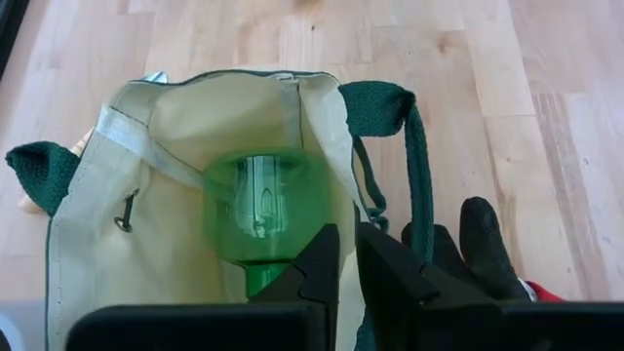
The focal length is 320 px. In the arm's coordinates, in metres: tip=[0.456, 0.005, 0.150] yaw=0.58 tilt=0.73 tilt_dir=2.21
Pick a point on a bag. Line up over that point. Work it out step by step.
Bag: at (170, 125)
Spot straight below the gripper: (339, 272)
Offset right in the picture ≈ -0.090 m
Offset up in the picture ≈ 0.069 m
Picture right, in the arm's axes = (cos(yaw), sin(yaw)) = (cos(0.58), sin(0.58)) = (0.836, 0.548)
Picture up, in the arm's axes = (-sin(yaw), cos(yaw)) = (-0.548, 0.836)
Move = offset right · picture right + offset up · picture up = -0.090 · (0.836, 0.548) + 0.069 · (-0.548, 0.836) = (-0.113, 0.008) m
Goal = tip + move = (0.456, 0.005) + (-0.113, 0.008) = (0.343, 0.013) m
Length of the move = √((-0.113)² + 0.008²) = 0.113 m
Lined up to begin with (within 0.02 m)? 0.113 ≥ 0.02, so no
